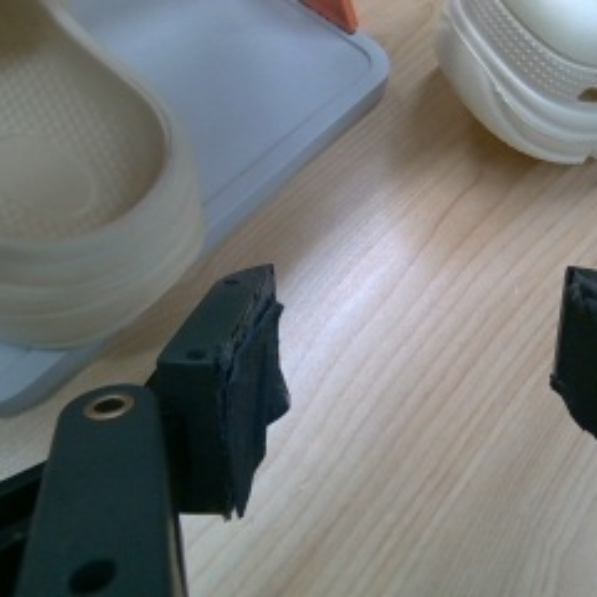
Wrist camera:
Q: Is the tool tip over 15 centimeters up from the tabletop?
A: no
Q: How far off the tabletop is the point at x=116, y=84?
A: 6.1 centimeters
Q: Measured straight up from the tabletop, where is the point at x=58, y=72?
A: 5.2 centimeters
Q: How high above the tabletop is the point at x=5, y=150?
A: 4.0 centimeters
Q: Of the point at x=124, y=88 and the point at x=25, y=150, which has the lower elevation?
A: the point at x=25, y=150
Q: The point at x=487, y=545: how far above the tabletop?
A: 0.0 centimeters
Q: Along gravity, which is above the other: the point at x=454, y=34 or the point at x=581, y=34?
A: the point at x=581, y=34
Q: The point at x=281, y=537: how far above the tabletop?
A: 0.0 centimeters
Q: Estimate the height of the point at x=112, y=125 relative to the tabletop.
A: 4.9 centimeters
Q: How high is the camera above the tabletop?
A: 19.0 centimeters
